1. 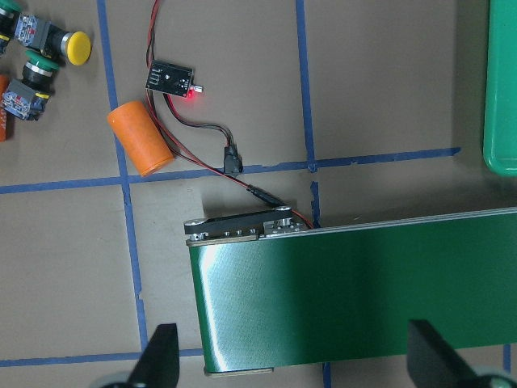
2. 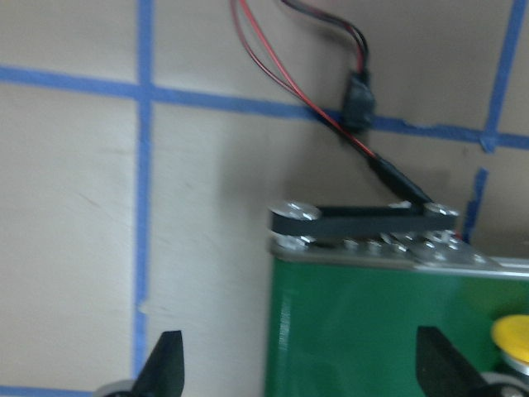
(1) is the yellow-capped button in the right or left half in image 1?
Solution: Left.
